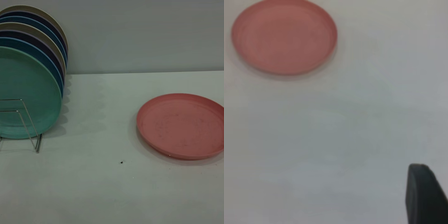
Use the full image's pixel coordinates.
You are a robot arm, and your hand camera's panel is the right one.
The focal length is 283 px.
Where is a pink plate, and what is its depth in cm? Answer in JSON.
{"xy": [284, 36], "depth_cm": 57.4}
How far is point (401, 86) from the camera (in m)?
0.534
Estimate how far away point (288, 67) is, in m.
0.534
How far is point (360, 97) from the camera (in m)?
0.515
